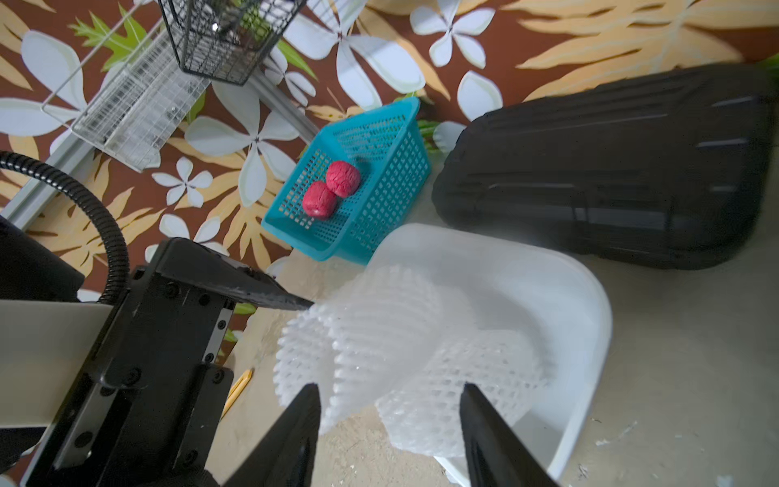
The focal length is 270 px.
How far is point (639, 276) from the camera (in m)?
0.220
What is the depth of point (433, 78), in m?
0.379
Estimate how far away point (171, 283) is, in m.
0.146
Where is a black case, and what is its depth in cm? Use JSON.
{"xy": [623, 171], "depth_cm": 20.1}
